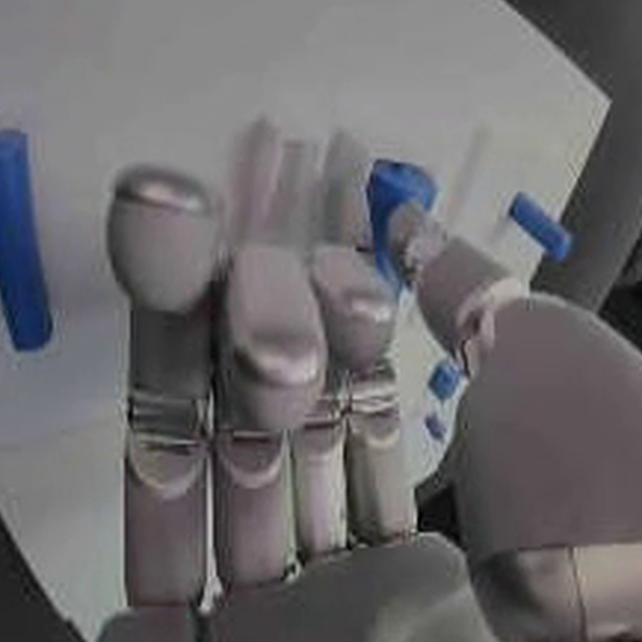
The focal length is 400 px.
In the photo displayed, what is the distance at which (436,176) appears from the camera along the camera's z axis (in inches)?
7.20

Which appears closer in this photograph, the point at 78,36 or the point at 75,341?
the point at 78,36

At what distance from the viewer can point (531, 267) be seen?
30.3 centimetres

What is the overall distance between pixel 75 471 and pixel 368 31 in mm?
189

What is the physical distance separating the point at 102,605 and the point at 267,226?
22.6cm

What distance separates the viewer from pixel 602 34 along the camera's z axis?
7.60 inches

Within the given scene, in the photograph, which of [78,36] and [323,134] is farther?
[323,134]

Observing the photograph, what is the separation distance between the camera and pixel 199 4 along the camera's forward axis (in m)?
0.099

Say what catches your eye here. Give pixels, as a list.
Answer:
- blue rod (7, 235)

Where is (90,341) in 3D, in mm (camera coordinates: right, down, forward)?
(-85, 6, 138)

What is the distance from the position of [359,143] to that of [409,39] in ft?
0.126

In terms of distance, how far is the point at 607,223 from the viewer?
1.237 feet

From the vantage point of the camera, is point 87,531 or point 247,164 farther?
point 87,531

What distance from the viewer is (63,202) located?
0.109 m

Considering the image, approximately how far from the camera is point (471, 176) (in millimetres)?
196

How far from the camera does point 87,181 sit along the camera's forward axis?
0.110m

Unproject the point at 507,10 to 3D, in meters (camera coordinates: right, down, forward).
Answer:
(0.080, -0.115, 0.147)

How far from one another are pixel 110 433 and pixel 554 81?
10.77 inches
